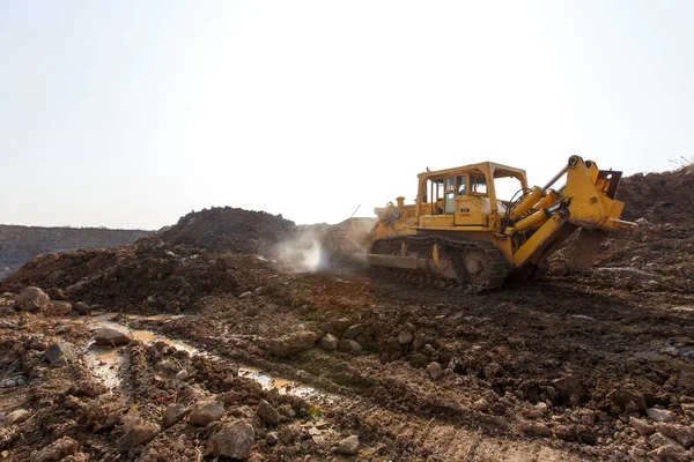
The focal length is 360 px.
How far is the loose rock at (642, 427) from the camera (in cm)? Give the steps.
Endpoints: (631, 417), (650, 435)
True size ≈ 20.1 cm
Size in pixels = √((650 - 631)² + (435 - 417)²) = 26 px
Depth = focal length · true size / size in pixels = 360 · 20.1 / 26 = 278.3 cm
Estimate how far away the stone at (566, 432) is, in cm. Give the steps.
Endpoints: (553, 432), (576, 432)
True size ≈ 18.0 cm
Size in pixels = 576 - 553 = 23 px
Depth = focal length · true size / size in pixels = 360 · 18.0 / 23 = 281.7 cm
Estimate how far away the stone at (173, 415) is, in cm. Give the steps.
Endpoints: (182, 404), (164, 427)
True size ≈ 25.0 cm
Size in pixels = √((182 - 164)² + (427 - 404)²) = 29 px
Depth = focal length · true size / size in pixels = 360 · 25.0 / 29 = 310.3 cm
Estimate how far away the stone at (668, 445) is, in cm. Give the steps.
Endpoints: (649, 438), (687, 459)
True size ≈ 30.4 cm
Size in pixels = √((687 - 649)² + (459 - 438)²) = 43 px
Depth = focal length · true size / size in pixels = 360 · 30.4 / 43 = 254.5 cm
